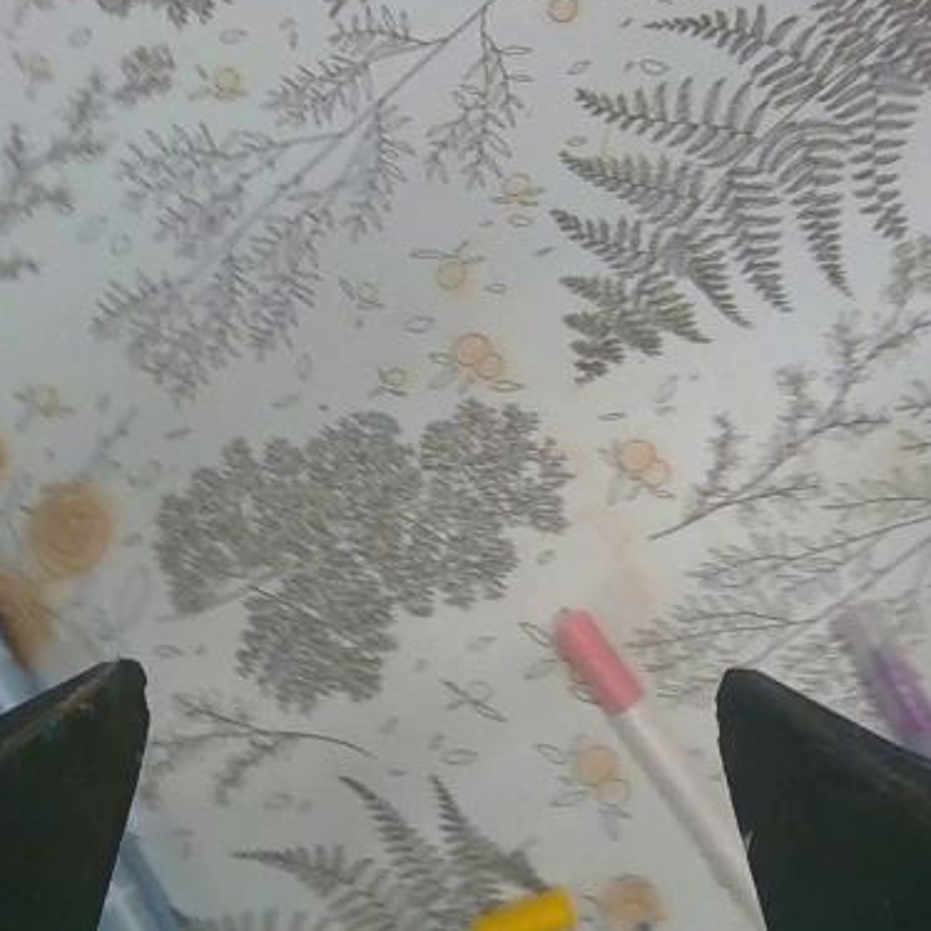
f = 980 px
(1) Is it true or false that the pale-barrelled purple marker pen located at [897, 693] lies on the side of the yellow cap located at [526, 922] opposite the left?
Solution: True.
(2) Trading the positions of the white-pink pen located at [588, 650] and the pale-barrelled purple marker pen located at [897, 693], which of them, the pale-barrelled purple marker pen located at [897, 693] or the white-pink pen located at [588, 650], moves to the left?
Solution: The pale-barrelled purple marker pen.
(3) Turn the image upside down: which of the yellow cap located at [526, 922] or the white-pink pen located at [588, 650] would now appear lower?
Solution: The white-pink pen.
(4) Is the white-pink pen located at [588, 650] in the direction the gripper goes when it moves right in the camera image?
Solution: Yes.
